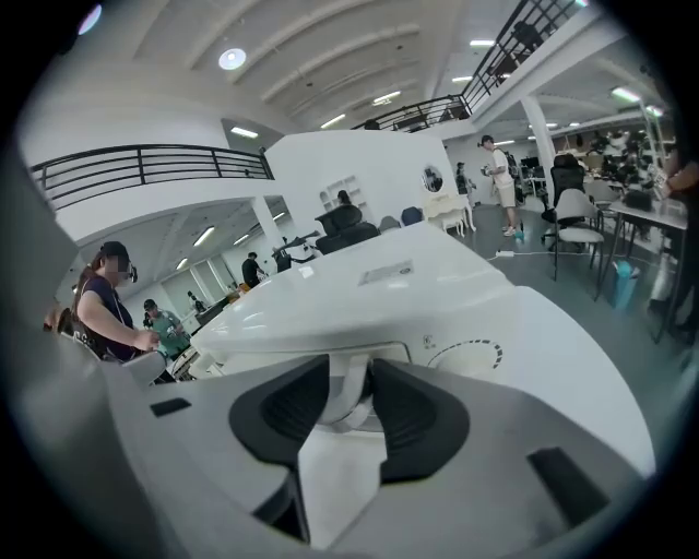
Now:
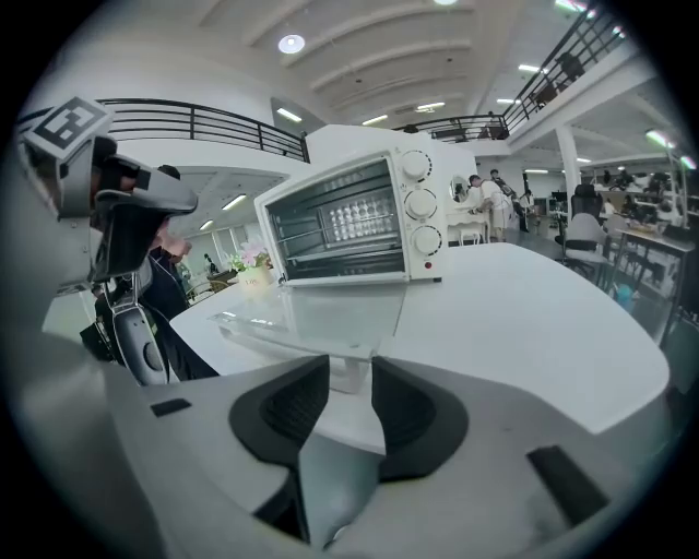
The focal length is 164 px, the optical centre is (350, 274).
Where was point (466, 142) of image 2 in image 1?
[429, 127]
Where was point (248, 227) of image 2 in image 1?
[225, 255]
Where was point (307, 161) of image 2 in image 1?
[270, 177]
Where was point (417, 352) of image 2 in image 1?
out of view
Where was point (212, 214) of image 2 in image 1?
[185, 251]
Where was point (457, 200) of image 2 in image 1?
[432, 190]
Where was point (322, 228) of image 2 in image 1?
hidden
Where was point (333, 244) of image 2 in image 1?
hidden
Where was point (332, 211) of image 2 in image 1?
hidden
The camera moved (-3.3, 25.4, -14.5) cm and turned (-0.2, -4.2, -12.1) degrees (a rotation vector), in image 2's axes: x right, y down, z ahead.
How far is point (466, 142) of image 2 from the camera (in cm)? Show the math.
Match in image 1: (429, 127)
Lens distortion: too large to triangulate
Estimated depth ≈ 334.3 cm
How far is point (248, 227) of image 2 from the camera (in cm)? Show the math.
Match in image 1: (225, 255)
Lens distortion: too large to triangulate
Estimated depth ≈ 685.3 cm
